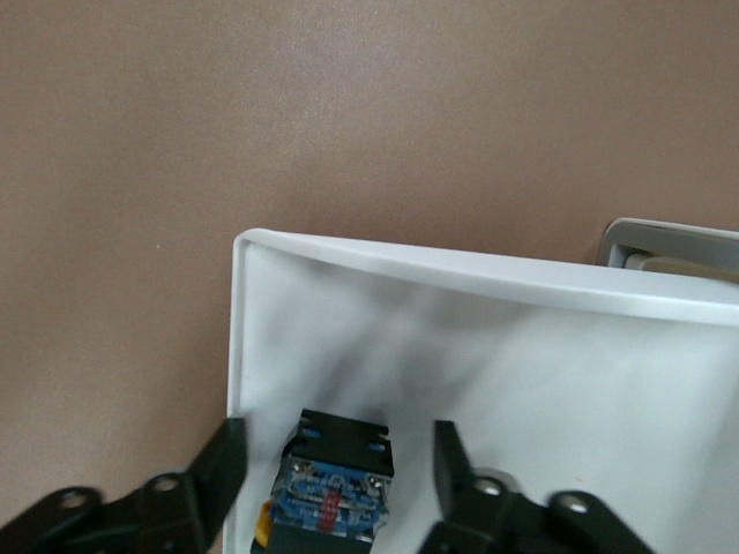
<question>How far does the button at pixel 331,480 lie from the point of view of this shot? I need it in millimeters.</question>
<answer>around 142 mm</answer>
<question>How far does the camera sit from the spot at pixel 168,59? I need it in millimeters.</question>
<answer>around 200 mm</answer>
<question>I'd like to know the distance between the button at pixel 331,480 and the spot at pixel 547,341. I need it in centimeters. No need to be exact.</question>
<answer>around 9 cm</answer>
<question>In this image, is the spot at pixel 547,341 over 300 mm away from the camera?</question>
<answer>no</answer>
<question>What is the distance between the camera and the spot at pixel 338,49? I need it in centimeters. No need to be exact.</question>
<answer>around 20 cm</answer>
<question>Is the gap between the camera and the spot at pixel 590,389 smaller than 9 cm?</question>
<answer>no</answer>
